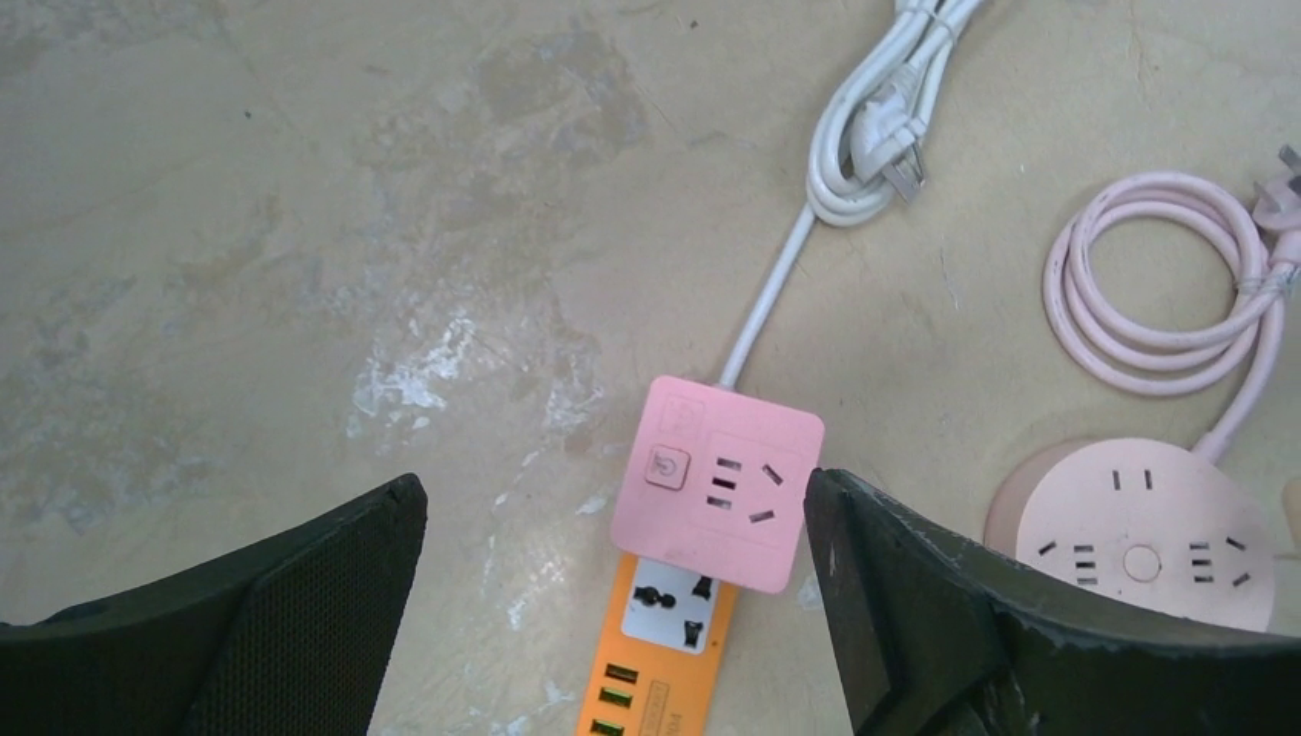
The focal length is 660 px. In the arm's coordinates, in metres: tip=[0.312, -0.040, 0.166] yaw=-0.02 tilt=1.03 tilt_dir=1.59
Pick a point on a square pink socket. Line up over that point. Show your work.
Square pink socket: pixel (724, 448)
Where the gripper would land: (648, 487)
Gap right in the image ≈ 0.025 m
Gap up in the image ≈ 0.011 m
Image right, in the arm's axes = (cos(yaw), sin(yaw)) = (cos(-0.02), sin(-0.02)) = (1.000, -0.020)
Image up, in the arm's axes = (-sin(yaw), cos(yaw)) = (0.020, 1.000)
Move = gap right × image right + gap up × image up = 0.025 × (1.000, -0.020) + 0.011 × (0.020, 1.000) = (0.025, 0.010) m
Goal = tip + move = (0.312, -0.040) + (0.025, 0.010) = (0.337, -0.030) m
Length of the move = √(0.025² + 0.010²) = 0.027 m
Lined up before the move (within 0.02 m)? 0.027 ≥ 0.02, so no
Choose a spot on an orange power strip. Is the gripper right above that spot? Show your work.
Orange power strip: pixel (648, 696)
Where the gripper would land: (648, 487)
Gap right in the image ≈ -0.004 m
Gap up in the image ≈ -0.080 m
Image right, in the arm's axes = (cos(yaw), sin(yaw)) = (cos(-0.02), sin(-0.02)) = (1.000, -0.020)
Image up, in the arm's axes = (-sin(yaw), cos(yaw)) = (0.020, 1.000)
Move = gap right × image right + gap up × image up = -0.004 × (1.000, -0.020) + (-0.080) × (0.020, 1.000) = (-0.006, -0.080) m
Goal = tip + move = (0.312, -0.040) + (-0.006, -0.080) = (0.306, -0.120) m
Length of the move = √((-0.006)² + (-0.080)²) = 0.080 m
Lined up (within 0.02 m)? 0.080 ≥ 0.02, so no
